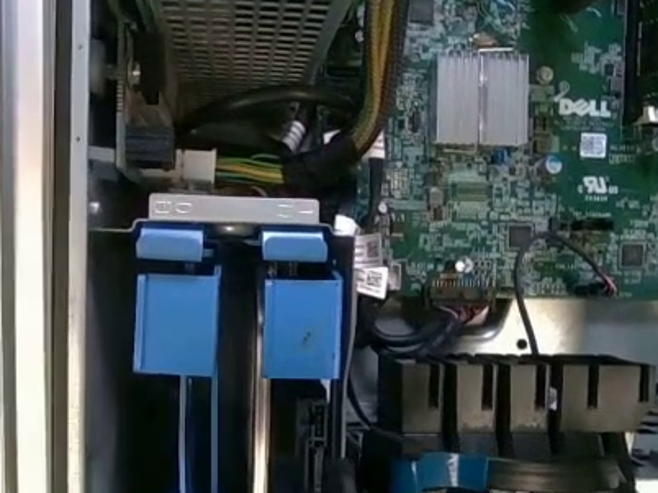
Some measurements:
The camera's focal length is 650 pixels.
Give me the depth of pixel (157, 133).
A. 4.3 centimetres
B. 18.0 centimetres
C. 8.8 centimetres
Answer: B.
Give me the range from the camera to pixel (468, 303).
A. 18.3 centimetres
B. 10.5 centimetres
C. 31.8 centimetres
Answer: C.
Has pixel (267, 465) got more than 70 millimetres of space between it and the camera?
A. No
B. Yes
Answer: B.
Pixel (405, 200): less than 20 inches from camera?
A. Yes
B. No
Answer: A.
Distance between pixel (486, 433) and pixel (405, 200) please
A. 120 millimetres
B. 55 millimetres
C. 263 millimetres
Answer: A.
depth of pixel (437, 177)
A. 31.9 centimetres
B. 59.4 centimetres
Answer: A.
